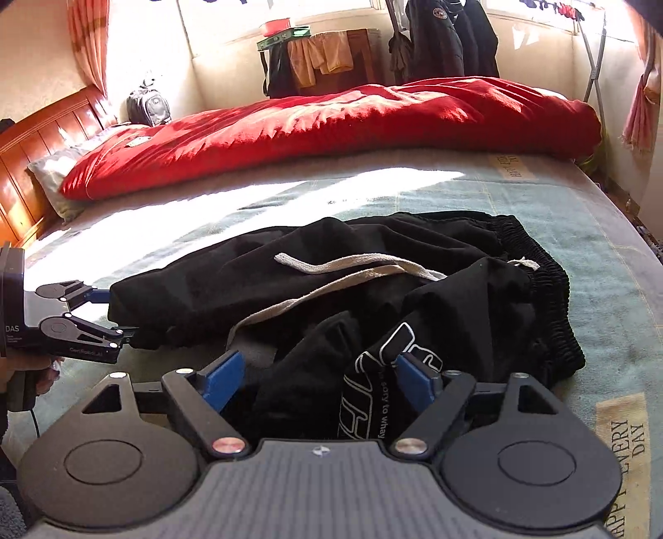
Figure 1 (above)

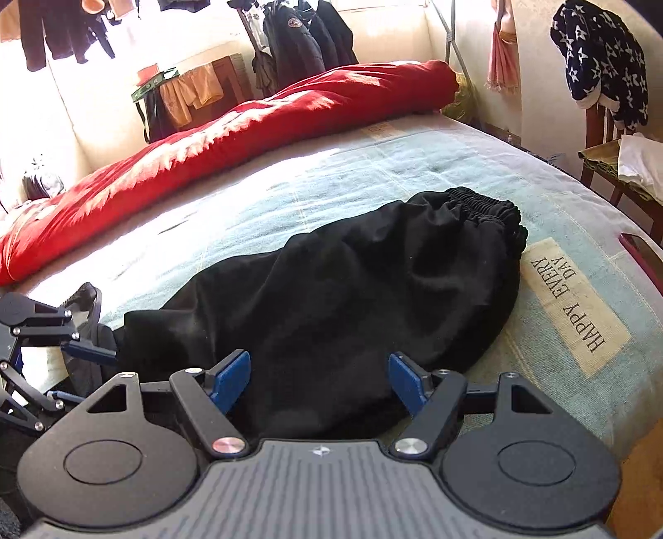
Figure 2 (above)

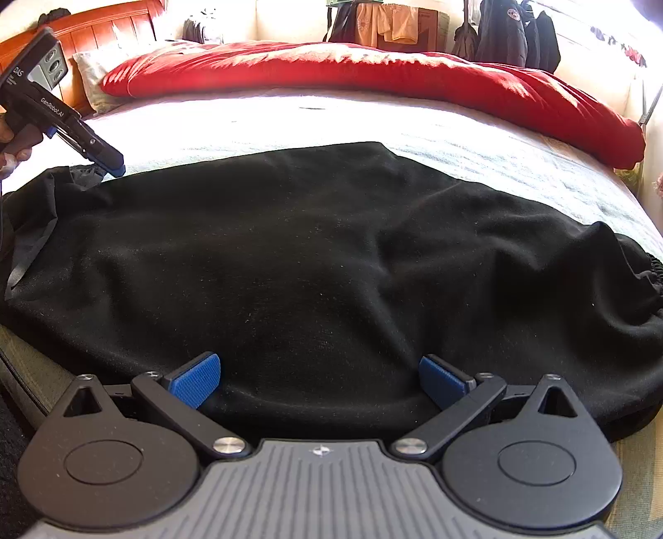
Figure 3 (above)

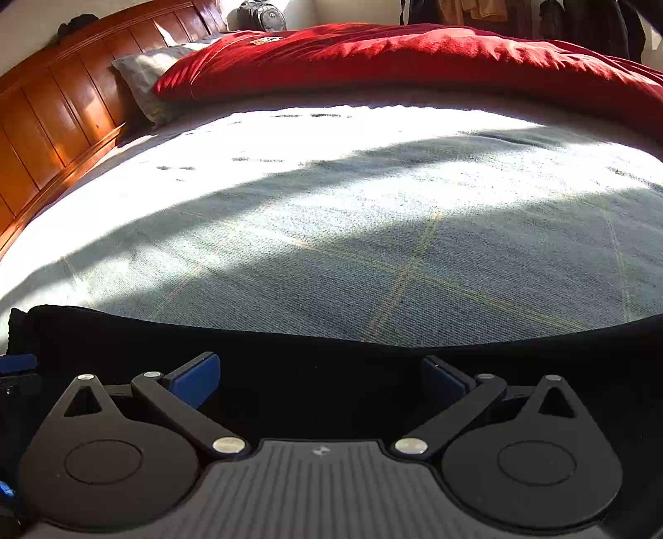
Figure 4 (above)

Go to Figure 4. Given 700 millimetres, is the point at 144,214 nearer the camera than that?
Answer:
Yes.
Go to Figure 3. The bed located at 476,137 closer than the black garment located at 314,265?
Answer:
No.
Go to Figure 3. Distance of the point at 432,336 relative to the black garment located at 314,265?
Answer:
Somewhere around 79 millimetres.
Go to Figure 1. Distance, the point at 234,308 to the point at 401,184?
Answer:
I'd say 385 millimetres.
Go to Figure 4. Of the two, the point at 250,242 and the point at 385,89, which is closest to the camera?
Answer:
The point at 250,242, by the look of it.
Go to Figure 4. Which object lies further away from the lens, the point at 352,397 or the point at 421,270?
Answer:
The point at 421,270 lies farther out.
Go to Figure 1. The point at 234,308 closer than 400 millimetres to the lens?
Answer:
Yes.
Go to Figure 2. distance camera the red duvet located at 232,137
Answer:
675 millimetres or so.
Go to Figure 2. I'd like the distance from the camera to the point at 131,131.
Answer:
It's about 1905 millimetres away.
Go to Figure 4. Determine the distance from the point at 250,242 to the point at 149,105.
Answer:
Straight line: 986 millimetres.
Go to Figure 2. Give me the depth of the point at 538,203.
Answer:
I'd say 345 millimetres.
